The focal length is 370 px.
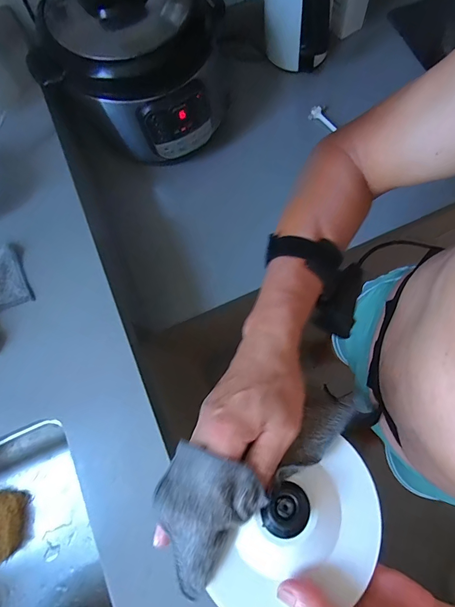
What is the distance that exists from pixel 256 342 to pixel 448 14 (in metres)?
0.950

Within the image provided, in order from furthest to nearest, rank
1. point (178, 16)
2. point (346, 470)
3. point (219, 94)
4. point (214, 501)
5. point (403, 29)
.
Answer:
point (403, 29), point (219, 94), point (178, 16), point (346, 470), point (214, 501)

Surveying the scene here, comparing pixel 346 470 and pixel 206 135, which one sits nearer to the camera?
pixel 346 470

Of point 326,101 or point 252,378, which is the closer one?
point 252,378

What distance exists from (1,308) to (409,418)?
536mm

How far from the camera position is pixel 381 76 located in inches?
31.15

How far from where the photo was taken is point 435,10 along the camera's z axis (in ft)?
2.462

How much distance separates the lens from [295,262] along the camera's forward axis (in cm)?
32.4

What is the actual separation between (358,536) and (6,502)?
0.637 metres

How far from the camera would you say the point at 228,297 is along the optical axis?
0.965 m

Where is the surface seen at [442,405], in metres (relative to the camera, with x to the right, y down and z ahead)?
(0.179, 0.084, 0.280)

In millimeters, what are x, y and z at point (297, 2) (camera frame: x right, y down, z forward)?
(145, -595, 689)

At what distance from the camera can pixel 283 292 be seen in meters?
0.319

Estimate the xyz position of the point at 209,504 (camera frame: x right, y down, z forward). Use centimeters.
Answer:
(-0.9, 14.1, 26.8)

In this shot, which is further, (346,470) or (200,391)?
(200,391)

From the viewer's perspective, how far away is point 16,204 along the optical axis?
612mm

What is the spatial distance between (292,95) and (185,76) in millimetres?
226

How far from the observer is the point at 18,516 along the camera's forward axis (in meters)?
0.683

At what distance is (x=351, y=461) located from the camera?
297mm

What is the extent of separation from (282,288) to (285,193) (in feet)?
2.064

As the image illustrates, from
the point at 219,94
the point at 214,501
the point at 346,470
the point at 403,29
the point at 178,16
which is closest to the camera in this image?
the point at 214,501

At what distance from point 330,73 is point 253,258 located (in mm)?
471

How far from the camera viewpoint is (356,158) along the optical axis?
1.054 feet
